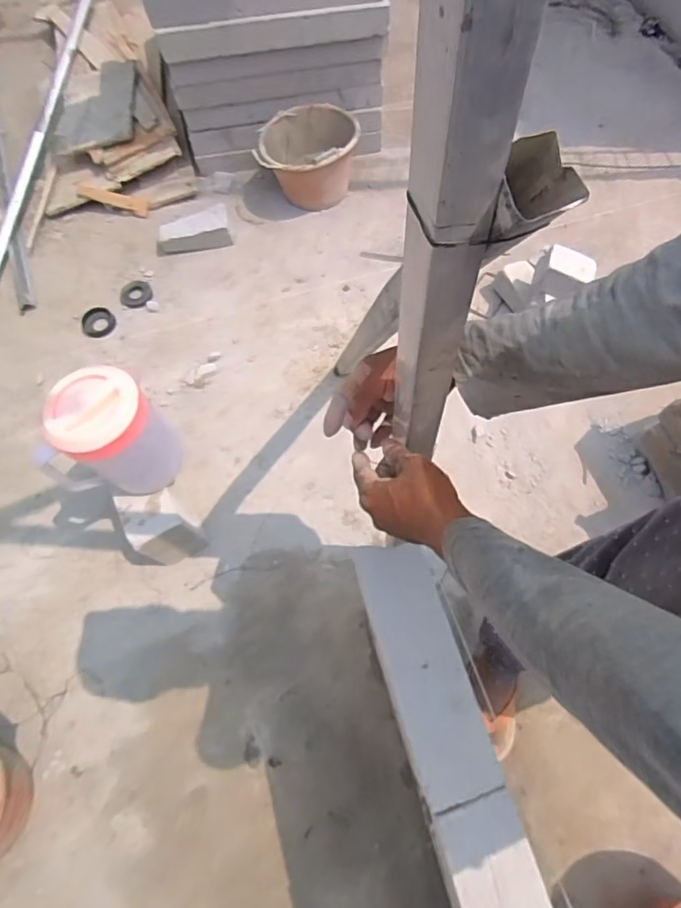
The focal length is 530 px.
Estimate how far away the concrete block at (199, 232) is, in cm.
161.2
